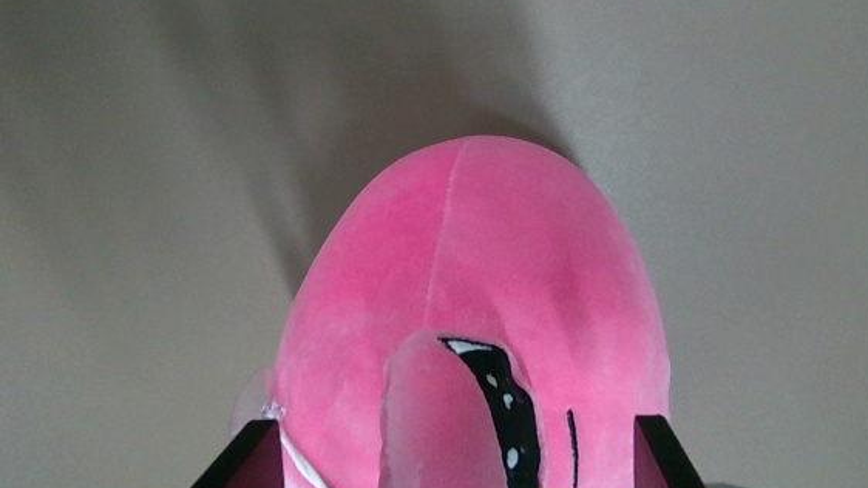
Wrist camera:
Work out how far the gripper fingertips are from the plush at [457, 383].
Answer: 2.2cm from the fingertips.
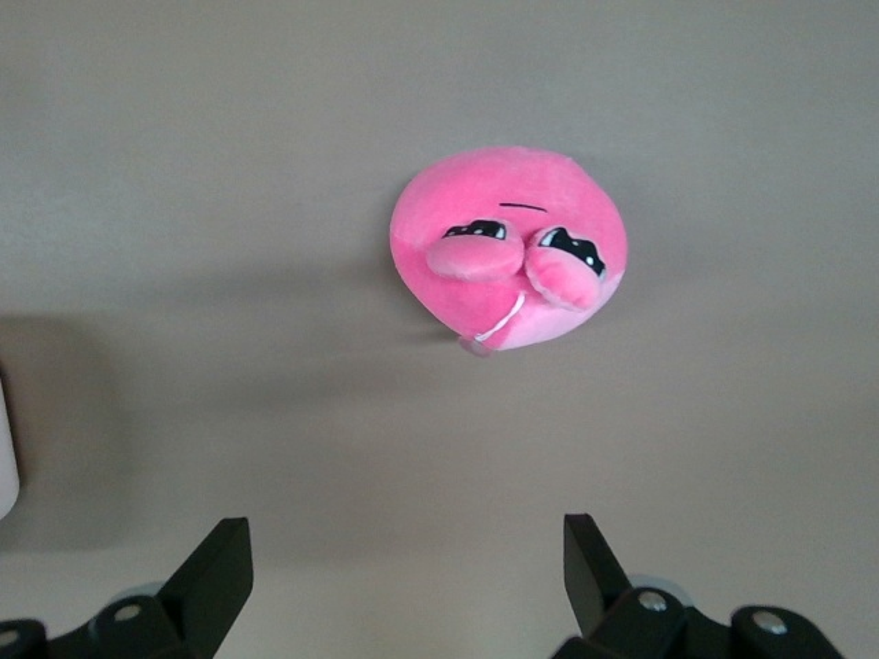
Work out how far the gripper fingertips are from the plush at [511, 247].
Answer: 19.5cm from the fingertips.
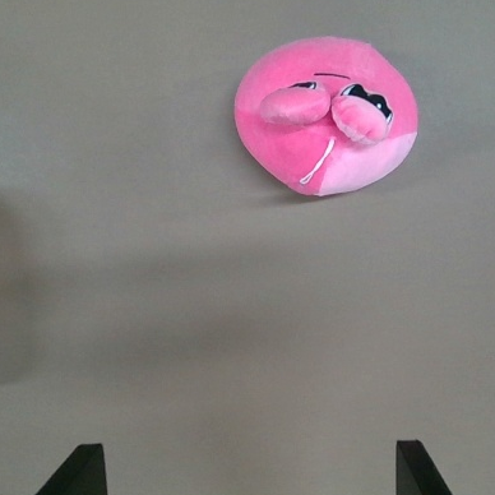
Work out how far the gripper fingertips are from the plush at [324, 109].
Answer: 31.6cm from the fingertips.
